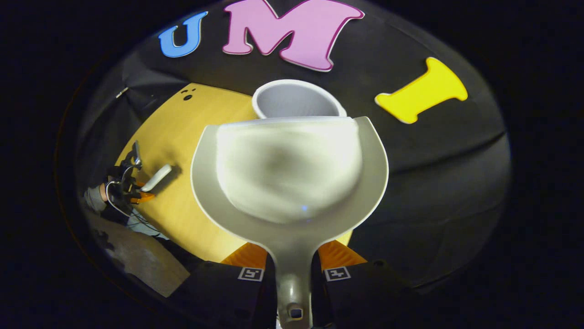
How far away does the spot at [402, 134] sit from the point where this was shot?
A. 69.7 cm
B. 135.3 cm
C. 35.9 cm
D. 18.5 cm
C. 35.9 cm
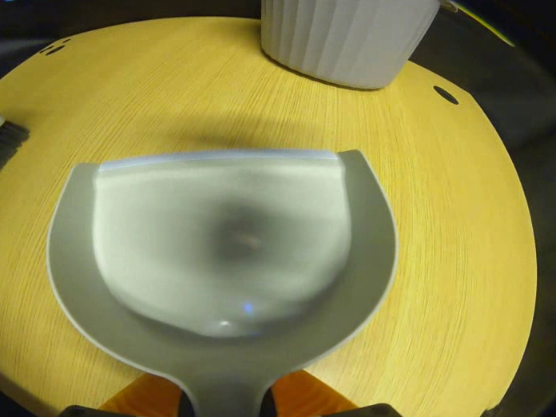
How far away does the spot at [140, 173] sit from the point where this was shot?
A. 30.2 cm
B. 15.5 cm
B. 15.5 cm
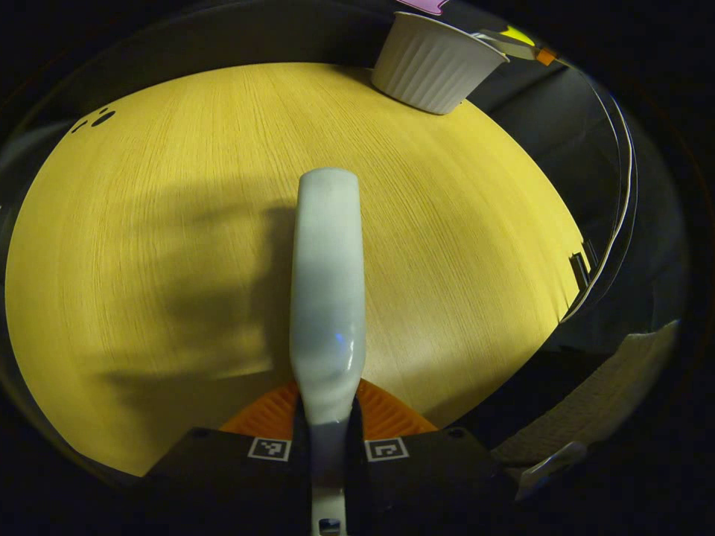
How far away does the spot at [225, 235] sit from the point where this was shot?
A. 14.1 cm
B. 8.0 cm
A. 14.1 cm
